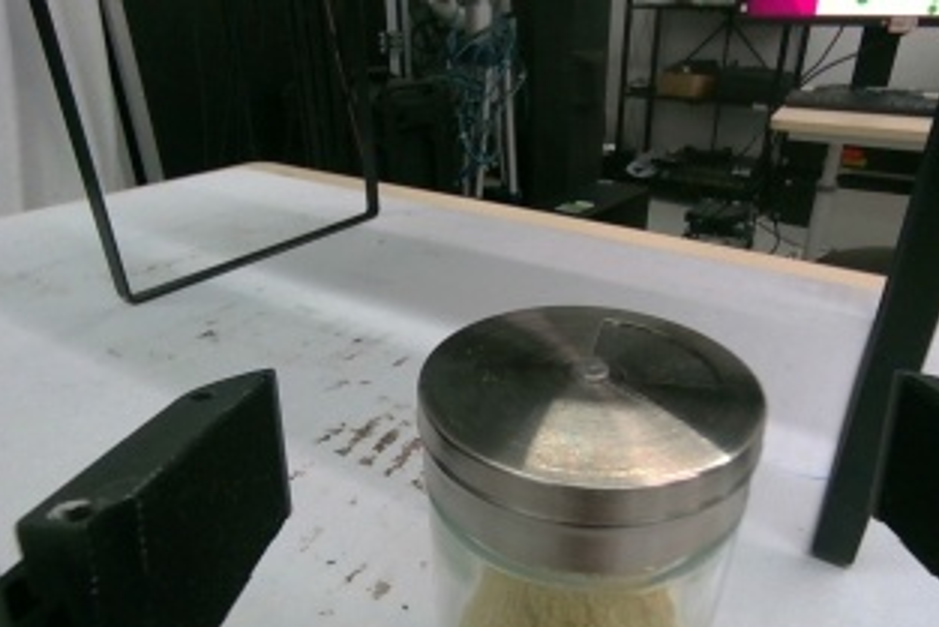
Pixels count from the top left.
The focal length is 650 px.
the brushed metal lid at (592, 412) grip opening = 4.3 centimetres.
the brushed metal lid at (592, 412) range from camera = 8.6 centimetres.
